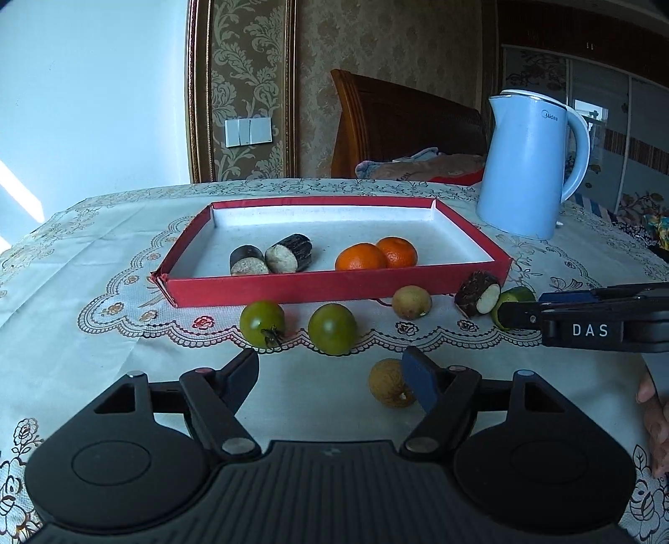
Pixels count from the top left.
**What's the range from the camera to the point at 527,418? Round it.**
6 cm.

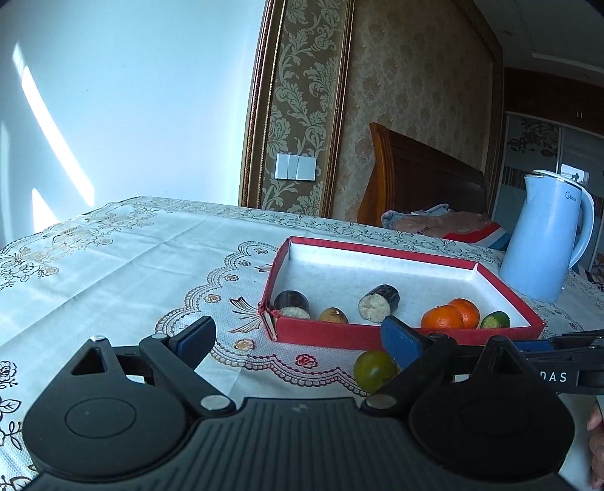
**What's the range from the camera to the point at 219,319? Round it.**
25 cm.

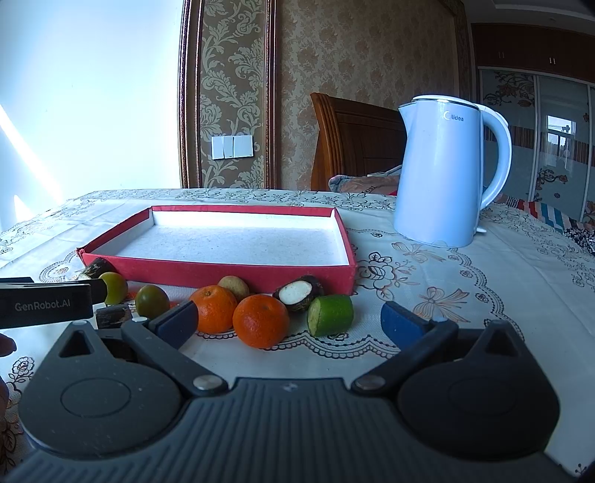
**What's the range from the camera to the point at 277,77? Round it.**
105 cm.

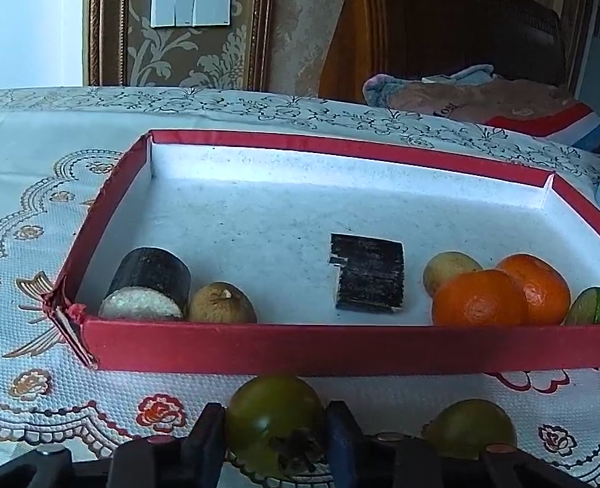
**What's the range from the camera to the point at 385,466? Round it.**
10 cm.

